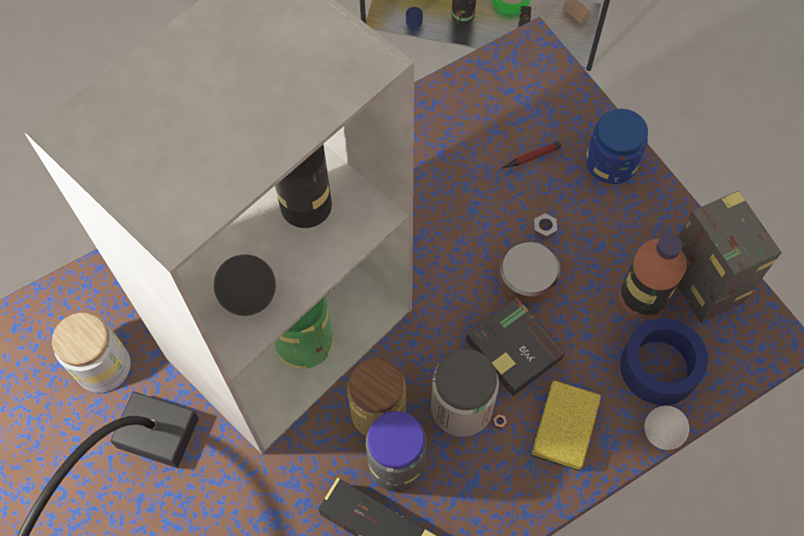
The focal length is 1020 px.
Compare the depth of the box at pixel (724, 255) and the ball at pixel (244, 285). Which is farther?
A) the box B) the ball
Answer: A
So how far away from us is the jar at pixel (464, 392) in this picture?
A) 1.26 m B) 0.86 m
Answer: A
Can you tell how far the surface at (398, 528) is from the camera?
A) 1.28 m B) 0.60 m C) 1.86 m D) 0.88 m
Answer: A
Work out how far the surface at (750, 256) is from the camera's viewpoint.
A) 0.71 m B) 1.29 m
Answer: B
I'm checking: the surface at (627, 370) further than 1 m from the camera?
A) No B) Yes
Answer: B
